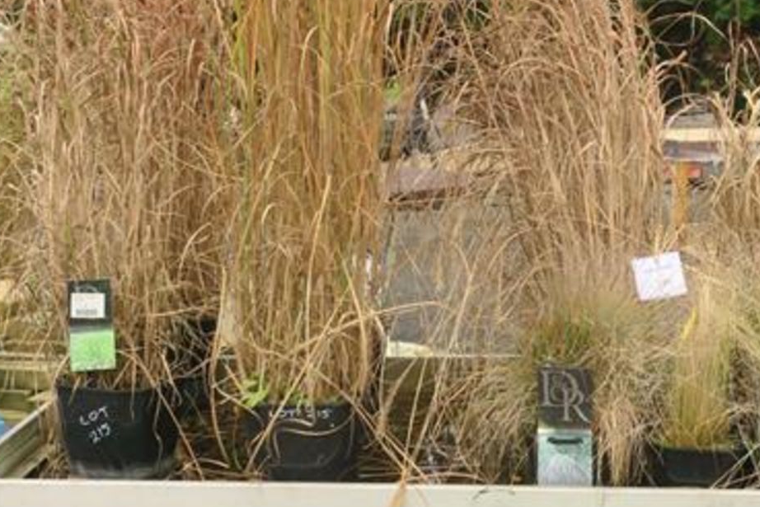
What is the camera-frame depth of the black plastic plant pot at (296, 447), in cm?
145.4
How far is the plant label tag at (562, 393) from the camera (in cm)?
143.3
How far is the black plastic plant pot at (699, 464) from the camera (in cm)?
150.3
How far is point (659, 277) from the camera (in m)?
1.53
